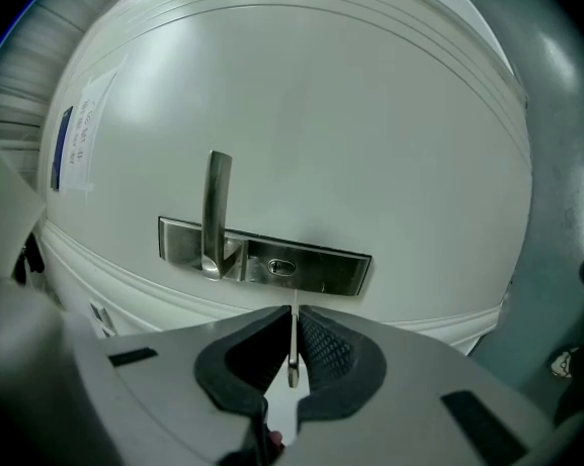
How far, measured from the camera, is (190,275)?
220 millimetres

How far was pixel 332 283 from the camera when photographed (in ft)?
0.69

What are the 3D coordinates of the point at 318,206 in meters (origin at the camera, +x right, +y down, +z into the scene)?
(0.034, -0.034, 0.195)

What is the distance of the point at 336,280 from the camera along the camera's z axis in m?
0.21

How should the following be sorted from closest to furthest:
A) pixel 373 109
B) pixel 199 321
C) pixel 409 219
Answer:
pixel 373 109
pixel 409 219
pixel 199 321

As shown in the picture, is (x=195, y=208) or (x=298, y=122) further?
(x=195, y=208)

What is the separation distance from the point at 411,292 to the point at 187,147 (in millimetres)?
437

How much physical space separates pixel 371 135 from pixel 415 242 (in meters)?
0.18

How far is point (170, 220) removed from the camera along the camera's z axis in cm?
19.4

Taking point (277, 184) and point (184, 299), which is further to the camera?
point (184, 299)

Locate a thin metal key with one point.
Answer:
(295,337)

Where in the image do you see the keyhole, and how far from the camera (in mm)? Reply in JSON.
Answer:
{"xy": [279, 268], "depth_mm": 204}

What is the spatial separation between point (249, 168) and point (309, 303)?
21.7 cm

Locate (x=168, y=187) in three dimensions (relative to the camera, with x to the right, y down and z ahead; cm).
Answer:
(-18.5, -6.8, 18.9)

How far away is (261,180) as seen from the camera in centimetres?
18.8

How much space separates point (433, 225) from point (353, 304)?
191 mm

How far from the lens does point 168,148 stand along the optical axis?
0.578ft

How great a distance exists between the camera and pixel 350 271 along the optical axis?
20.8 cm

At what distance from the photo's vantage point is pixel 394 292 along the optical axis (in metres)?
0.23
